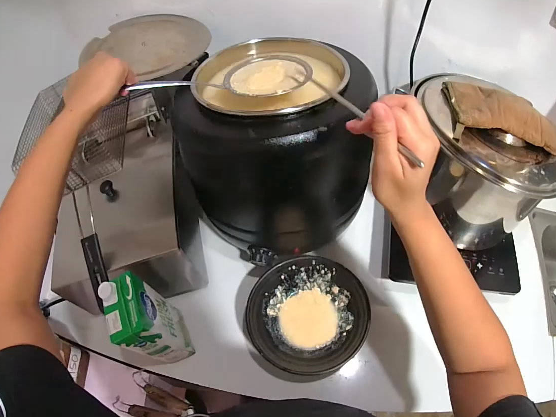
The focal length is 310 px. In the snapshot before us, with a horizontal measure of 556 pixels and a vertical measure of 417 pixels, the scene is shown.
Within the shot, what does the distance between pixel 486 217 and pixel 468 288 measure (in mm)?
210

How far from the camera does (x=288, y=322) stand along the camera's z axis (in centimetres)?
49.7

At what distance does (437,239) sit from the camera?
0.881 ft

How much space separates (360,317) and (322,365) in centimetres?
9.8

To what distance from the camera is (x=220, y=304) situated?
54.0cm

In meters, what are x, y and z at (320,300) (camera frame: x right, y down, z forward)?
(0.073, 0.160, 0.514)

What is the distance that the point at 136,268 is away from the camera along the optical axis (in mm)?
503

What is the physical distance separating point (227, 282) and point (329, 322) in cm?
20.5

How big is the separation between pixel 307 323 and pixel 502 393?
340 millimetres

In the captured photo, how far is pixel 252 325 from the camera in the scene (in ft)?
1.503

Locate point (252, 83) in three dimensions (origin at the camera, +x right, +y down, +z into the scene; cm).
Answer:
(-3.6, -16.6, 38.7)

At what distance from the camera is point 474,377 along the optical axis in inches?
9.00

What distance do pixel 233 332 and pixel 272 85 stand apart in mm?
407

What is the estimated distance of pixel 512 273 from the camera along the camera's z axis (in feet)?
1.485

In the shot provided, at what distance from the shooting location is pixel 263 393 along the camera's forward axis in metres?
0.467

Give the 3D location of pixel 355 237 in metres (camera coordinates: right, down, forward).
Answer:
(0.155, 0.058, 0.603)

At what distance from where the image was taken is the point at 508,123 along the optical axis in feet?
1.148
